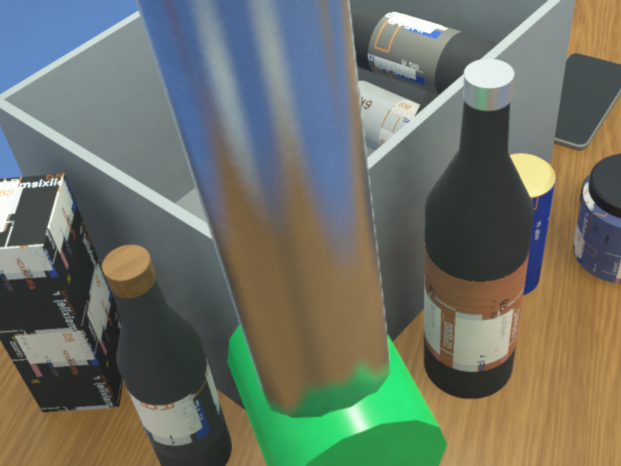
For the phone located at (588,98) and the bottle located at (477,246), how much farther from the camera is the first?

~14.9 inches

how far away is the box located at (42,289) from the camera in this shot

~24.3 inches

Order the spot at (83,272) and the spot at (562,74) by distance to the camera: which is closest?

The spot at (83,272)

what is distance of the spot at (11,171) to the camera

~82.0 inches

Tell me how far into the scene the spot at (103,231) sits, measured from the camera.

~27.0 inches

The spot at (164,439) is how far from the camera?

~24.7 inches

